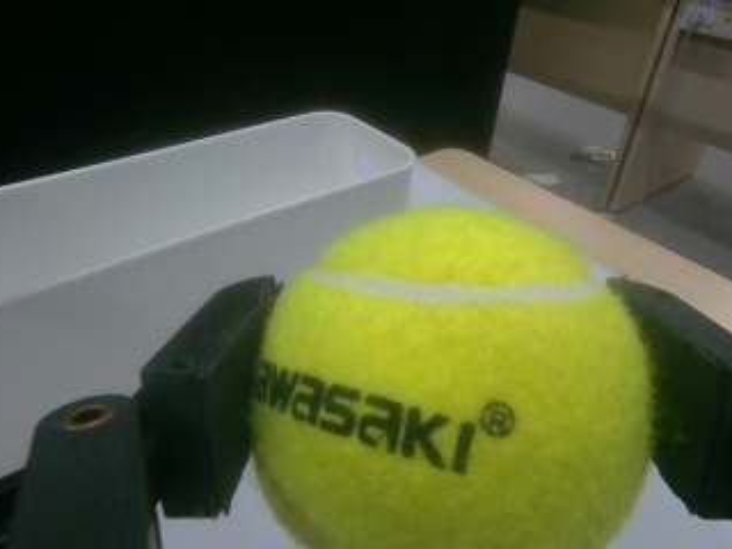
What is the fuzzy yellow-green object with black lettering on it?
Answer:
A tennis ball
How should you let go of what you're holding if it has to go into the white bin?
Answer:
Move it over the bin's opening and lower it before opening your jaws, so it doesn't bounce or roll away.
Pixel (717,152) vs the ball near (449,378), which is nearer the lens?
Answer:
I'd say the ball near (449,378).
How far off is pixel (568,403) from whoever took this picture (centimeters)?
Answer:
Estimated at 6.5 centimeters.
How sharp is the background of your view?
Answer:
The background is dim, grainy and rather soft, with little fine detail.
